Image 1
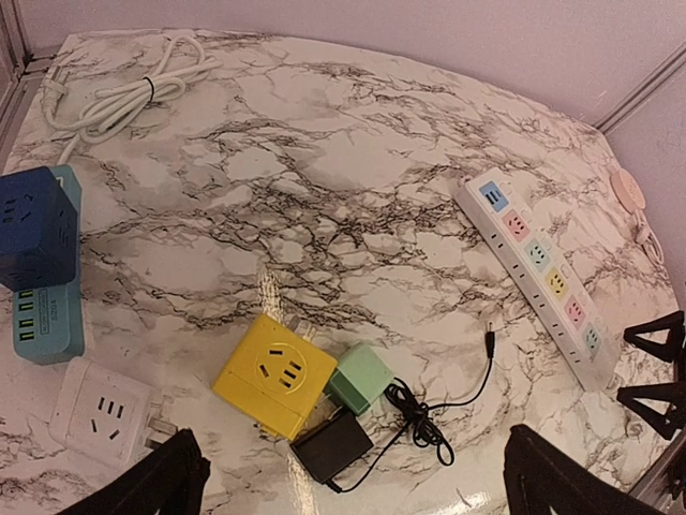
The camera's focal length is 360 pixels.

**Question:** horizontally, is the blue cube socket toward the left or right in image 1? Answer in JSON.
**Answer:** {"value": "left"}

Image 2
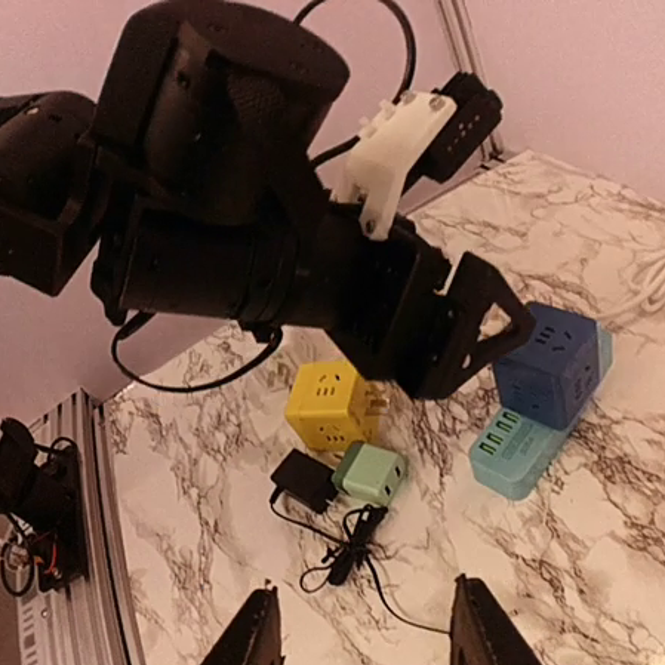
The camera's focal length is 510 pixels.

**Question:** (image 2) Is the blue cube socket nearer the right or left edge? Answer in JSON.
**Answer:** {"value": "right"}

